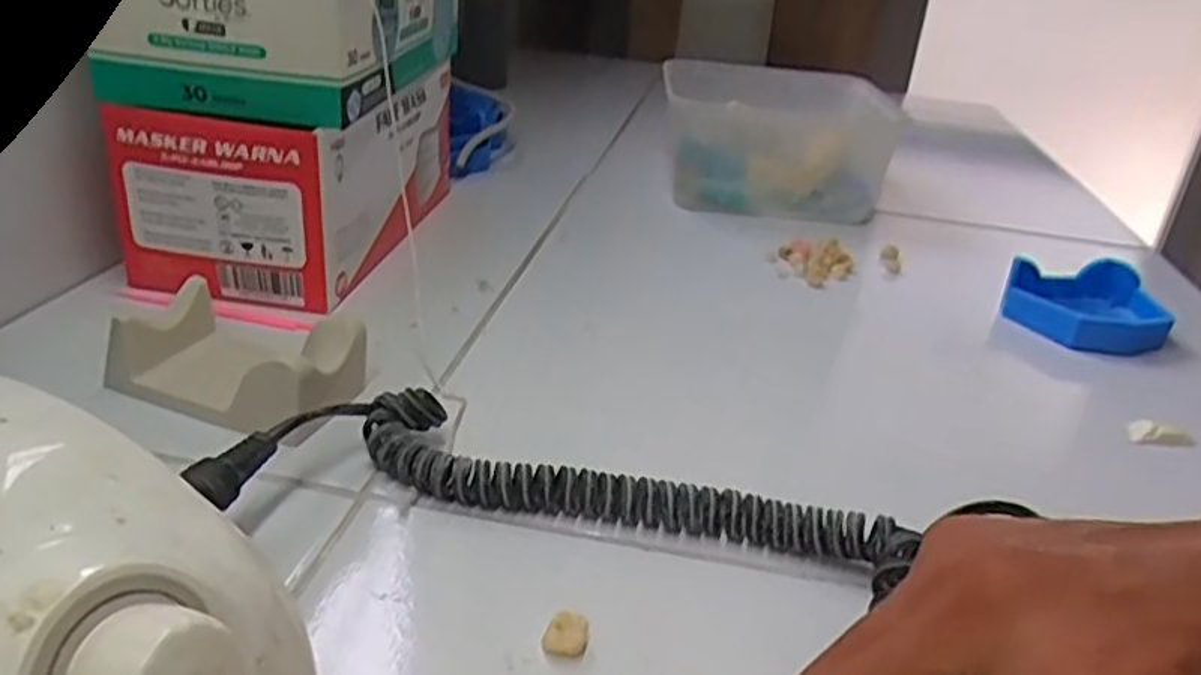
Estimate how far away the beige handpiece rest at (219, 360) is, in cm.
33.4
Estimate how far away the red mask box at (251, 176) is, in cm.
46.8
